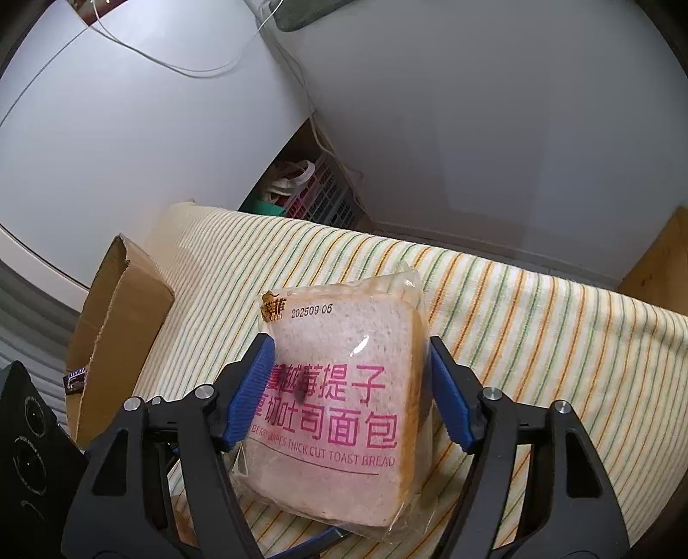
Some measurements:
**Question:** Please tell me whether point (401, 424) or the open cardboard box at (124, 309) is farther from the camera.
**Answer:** the open cardboard box at (124, 309)

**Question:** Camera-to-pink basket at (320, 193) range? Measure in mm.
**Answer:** around 747 mm

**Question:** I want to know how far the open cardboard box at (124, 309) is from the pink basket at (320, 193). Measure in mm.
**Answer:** around 640 mm

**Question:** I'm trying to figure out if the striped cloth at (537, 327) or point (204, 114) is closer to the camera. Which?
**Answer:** the striped cloth at (537, 327)

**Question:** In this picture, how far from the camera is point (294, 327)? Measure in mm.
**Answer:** around 114 mm

